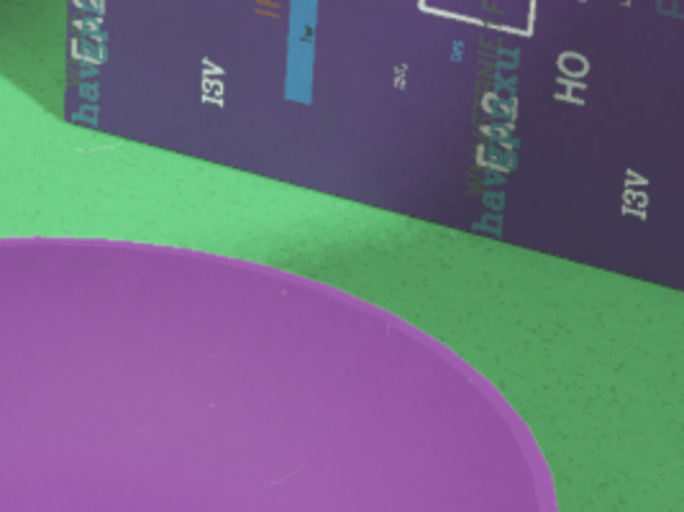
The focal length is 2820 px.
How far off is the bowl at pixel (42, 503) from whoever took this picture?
470 mm

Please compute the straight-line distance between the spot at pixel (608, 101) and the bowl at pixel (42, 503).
144 mm

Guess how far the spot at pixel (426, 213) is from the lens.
572 mm

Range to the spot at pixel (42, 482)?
475 mm

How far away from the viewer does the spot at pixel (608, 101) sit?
544 mm

